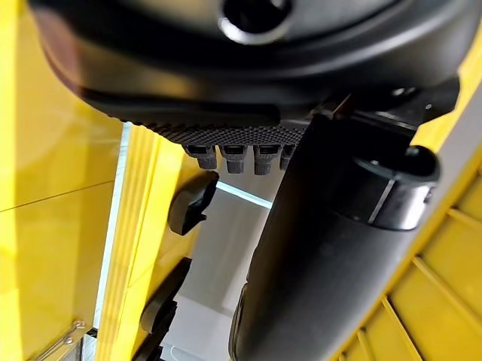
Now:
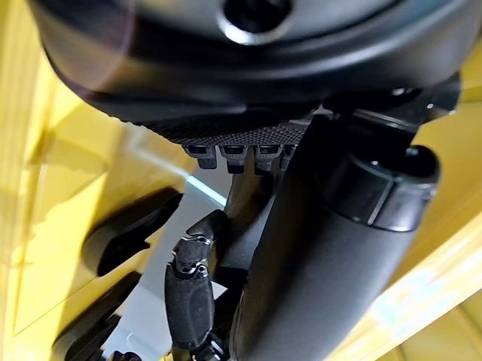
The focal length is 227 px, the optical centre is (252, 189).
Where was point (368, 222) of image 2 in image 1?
on the gripper
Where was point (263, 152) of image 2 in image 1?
on the gripper
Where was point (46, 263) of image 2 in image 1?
[152, 219]
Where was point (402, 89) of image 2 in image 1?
on the gripper
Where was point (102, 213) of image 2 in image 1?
[181, 182]
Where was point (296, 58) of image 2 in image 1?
on the gripper
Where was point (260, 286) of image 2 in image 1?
on the gripper
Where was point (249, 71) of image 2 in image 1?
on the gripper
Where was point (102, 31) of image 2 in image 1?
on the gripper
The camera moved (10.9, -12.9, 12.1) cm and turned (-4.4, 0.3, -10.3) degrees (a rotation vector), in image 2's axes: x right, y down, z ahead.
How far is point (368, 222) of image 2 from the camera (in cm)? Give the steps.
Same point in image 1: it moves with the camera, so can't triangulate
Estimated depth ~ 5.2 cm
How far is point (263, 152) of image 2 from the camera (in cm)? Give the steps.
Same point in image 1: it moves with the camera, so can't triangulate
Estimated depth ~ 12.1 cm
